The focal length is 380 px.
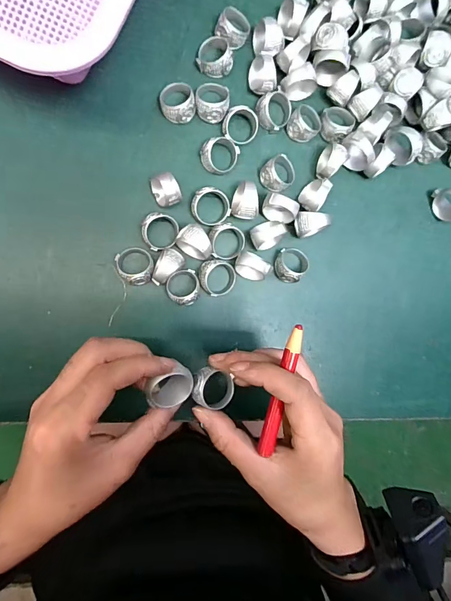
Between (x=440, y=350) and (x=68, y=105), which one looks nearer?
(x=68, y=105)

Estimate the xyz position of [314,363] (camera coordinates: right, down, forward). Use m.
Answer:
(0.071, 0.050, 0.303)

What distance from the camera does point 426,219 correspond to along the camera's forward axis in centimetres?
31.3

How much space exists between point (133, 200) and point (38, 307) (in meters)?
0.102

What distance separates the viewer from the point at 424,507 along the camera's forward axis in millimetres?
231

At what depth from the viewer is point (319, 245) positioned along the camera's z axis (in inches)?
11.83

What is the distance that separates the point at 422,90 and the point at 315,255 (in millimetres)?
146

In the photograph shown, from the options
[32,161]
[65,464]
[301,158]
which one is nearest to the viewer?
[65,464]

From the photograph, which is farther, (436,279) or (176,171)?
(436,279)

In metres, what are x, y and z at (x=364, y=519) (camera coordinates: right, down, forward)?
(0.092, 0.146, 0.252)

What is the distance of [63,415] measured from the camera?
178 millimetres

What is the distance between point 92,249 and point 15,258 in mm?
52

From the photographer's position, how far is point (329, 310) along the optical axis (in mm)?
305

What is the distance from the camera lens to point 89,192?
27.4cm

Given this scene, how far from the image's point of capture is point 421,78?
0.930 ft

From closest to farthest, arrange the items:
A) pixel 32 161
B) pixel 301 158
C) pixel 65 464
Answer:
1. pixel 65 464
2. pixel 32 161
3. pixel 301 158

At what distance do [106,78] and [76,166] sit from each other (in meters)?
0.067

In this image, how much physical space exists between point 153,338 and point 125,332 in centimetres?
2.1

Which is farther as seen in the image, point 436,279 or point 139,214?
point 436,279

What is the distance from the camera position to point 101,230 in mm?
276

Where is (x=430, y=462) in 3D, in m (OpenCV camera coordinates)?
(0.612, 0.484, 1.135)

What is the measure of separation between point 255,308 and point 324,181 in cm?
10.7

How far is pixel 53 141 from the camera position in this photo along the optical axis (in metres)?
0.269
